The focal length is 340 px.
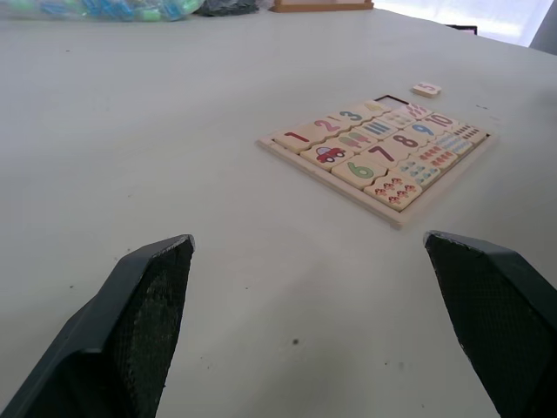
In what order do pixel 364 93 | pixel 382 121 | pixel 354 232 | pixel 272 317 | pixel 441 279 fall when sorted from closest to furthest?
1. pixel 441 279
2. pixel 272 317
3. pixel 354 232
4. pixel 382 121
5. pixel 364 93

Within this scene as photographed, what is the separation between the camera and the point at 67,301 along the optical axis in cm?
13.8

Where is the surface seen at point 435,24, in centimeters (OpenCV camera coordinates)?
(35.4, -41.4, 75.5)

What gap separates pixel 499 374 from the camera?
0.07m

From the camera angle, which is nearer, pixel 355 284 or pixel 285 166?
pixel 355 284

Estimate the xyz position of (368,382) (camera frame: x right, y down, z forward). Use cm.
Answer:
(3.4, 6.5, 12.8)

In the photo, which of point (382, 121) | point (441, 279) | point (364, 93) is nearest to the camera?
point (441, 279)

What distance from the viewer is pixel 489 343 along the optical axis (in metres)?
0.07

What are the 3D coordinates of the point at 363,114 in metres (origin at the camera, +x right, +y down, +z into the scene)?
(0.080, -0.089, 0.318)

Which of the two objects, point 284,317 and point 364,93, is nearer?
point 284,317

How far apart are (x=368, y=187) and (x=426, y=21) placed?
75.5 centimetres

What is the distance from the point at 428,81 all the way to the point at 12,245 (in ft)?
1.52

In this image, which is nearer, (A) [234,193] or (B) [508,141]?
(A) [234,193]

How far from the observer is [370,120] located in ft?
1.02

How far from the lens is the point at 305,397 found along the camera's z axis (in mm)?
121

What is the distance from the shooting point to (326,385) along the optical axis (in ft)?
0.41

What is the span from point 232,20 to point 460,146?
473 mm

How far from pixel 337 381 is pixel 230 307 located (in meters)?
0.05

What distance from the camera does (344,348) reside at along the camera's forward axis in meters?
0.14

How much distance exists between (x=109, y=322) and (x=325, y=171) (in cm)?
19.5

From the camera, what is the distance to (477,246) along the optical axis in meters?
0.08

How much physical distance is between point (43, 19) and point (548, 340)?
616 millimetres

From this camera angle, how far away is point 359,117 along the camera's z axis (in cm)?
31.1
